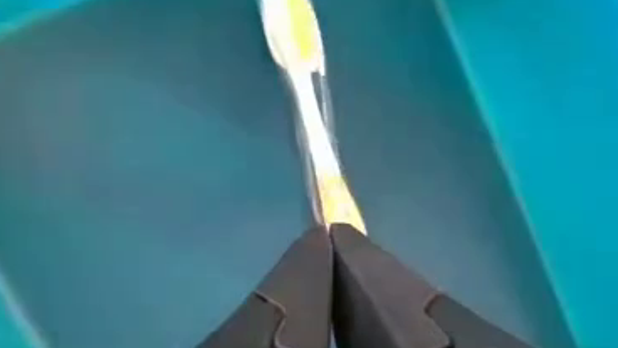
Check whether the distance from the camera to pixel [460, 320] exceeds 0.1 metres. No.
